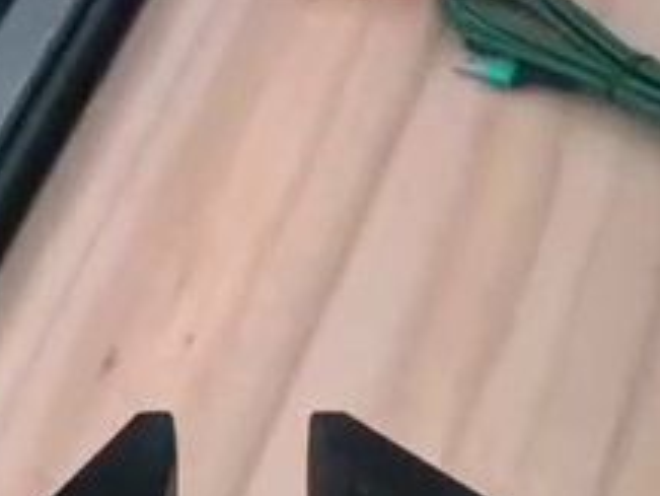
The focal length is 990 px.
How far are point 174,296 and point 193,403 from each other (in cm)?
4.2

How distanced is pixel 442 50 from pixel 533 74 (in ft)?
0.12

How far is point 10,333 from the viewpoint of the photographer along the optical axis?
1.150 ft

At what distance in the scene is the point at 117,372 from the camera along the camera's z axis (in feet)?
1.09

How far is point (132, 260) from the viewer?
1.163ft

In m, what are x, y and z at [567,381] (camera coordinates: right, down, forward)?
(0.066, 0.039, 0.296)

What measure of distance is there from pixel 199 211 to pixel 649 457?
0.556ft

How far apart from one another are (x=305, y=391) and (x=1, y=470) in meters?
0.11

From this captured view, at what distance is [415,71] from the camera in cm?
36.8

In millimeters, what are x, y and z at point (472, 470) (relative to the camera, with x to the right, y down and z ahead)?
(39, 63, 289)

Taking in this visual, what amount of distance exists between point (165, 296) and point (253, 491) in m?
0.08

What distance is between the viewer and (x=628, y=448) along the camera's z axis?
28.3 cm

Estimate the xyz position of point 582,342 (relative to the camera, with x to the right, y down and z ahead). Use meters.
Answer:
(0.071, 0.028, 0.302)

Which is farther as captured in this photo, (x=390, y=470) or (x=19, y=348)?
(x=19, y=348)

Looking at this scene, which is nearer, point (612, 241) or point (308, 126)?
point (612, 241)

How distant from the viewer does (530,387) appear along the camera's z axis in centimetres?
29.8

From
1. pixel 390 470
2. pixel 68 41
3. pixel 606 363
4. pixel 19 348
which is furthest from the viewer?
pixel 68 41

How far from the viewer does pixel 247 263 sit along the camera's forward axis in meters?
0.34

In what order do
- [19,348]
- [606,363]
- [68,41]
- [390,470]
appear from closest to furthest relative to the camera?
[390,470], [606,363], [19,348], [68,41]

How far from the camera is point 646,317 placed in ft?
0.99

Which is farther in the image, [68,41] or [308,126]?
[68,41]

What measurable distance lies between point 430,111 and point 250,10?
0.10 m

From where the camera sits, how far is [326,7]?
39.5cm
